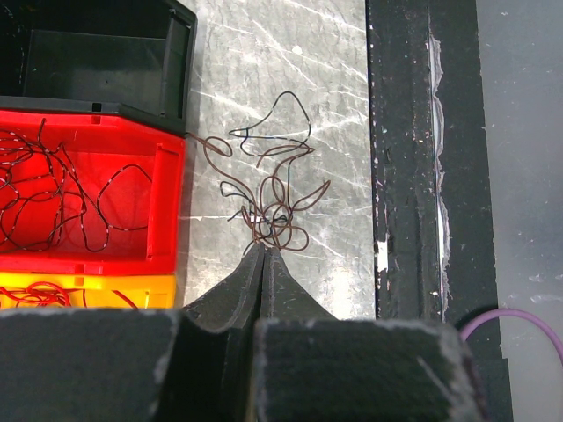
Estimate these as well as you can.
Q1. Tell me the distance between the camera and the surface at <148, 167>. I need it in cm. Reply in plain English.
A1. Seen from the camera, the surface at <148, 167> lies at a depth of 33.3 centimetres.

Q2. What's the distance to the surface at <533, 205> from the camera position, in cm? Reply in plain English.
A2. Looking through the camera, the surface at <533, 205> is about 34.4 centimetres away.

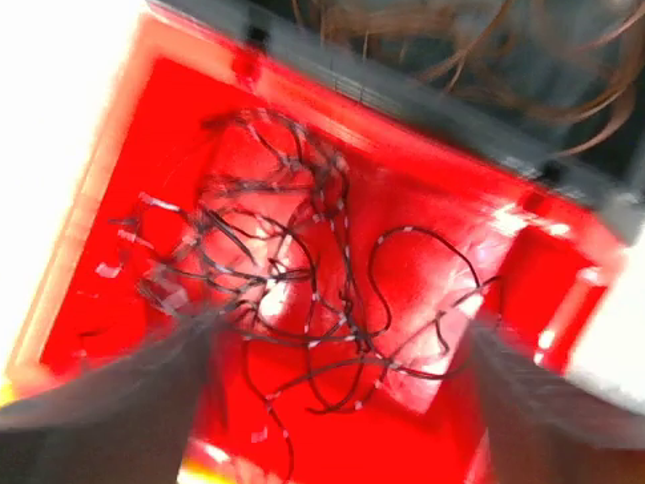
Q3. Tell me the distance between the camera and the surface at <37, 267>. I need it in cm. Reply in plain English.
A3. Seen from the camera, the surface at <37, 267> lies at a depth of 16.0 centimetres.

Q4. What's the distance to the surface at <137, 5> from the camera position, in cm? Reply in plain English.
A4. Looking through the camera, the surface at <137, 5> is about 22.5 centimetres away.

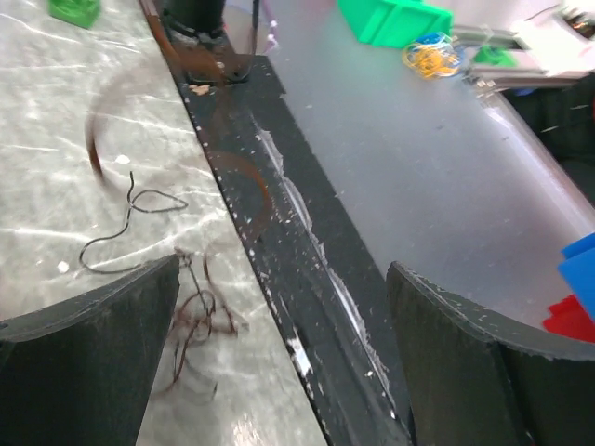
Q5. Tell me the distance between the camera and the surface at <87, 80>. I need it in cm. Reply in plain English.
A5. Seen from the camera, the surface at <87, 80> lies at a depth of 34.4 centimetres.

Q6. What's the distance to the surface at <248, 113> from the camera position, in cm? Reply in plain English.
A6. Looking through the camera, the surface at <248, 113> is about 39.7 centimetres away.

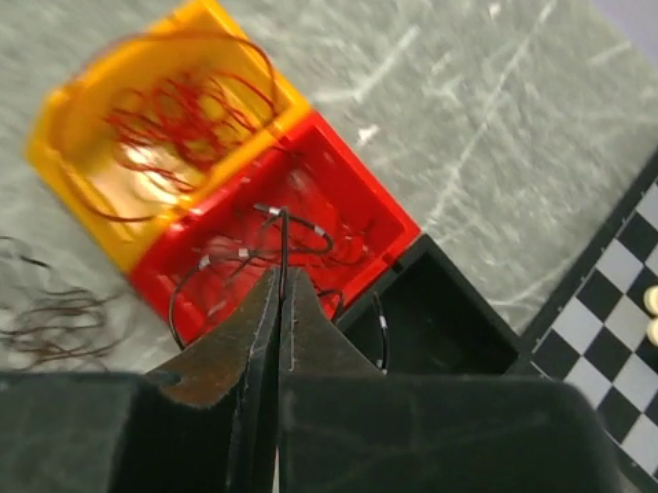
Q7. Tell me the distance between the camera and the surface at <57, 125>. I need it in cm. Reply in plain English.
A7. Seen from the camera, the surface at <57, 125> lies at a depth of 36.0 centimetres.

Q8. What's the distance to the surface at <146, 50> from the camera position, in cm? Reply in plain English.
A8. Looking through the camera, the surface at <146, 50> is about 37.4 centimetres away.

